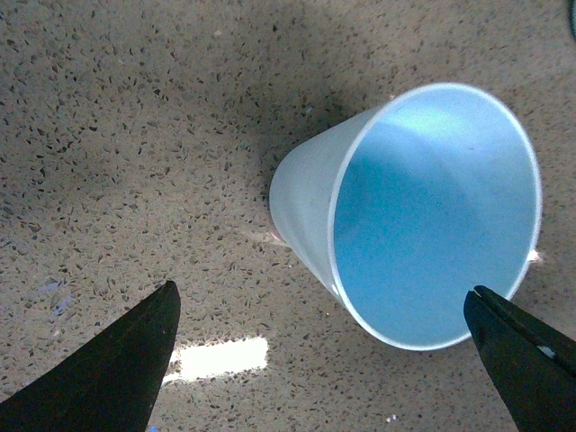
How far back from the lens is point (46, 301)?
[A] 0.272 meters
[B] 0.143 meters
[B] 0.143 meters
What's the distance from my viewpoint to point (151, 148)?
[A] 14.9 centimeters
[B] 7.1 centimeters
[A] 14.9 centimeters
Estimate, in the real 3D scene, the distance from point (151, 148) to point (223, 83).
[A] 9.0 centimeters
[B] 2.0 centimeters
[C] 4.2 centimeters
[C] 4.2 centimeters
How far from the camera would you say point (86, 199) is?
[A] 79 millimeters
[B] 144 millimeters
[B] 144 millimeters
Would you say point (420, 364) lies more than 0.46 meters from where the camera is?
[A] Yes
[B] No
[B] No
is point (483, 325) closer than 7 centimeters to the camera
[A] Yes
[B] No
[B] No
